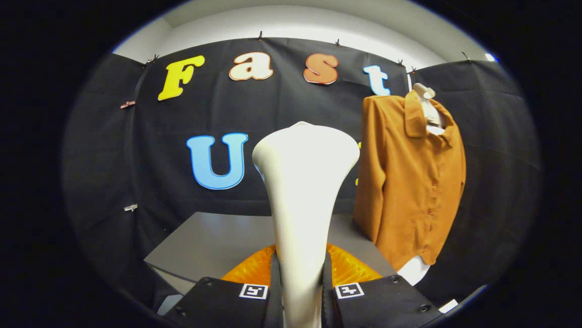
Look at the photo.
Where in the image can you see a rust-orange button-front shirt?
(412, 183)
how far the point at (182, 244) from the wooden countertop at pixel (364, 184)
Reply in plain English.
I can't tell, because I don't see any wooden countertop.
